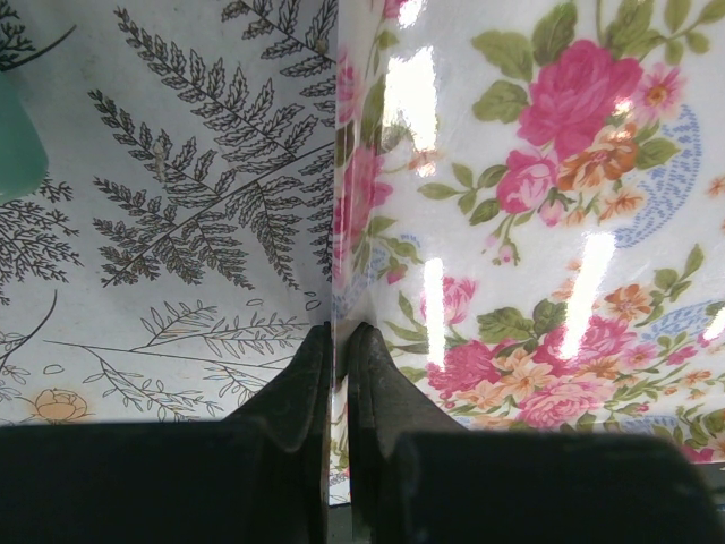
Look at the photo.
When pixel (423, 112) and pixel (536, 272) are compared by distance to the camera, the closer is pixel (423, 112).
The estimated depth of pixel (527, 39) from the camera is 0.10m.
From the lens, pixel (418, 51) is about 0.10m away.
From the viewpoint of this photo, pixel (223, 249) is 0.13m away.
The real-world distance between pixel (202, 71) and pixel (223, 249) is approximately 0.05m.
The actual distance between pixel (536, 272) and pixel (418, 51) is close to 0.07m.
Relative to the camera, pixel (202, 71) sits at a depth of 0.10m.
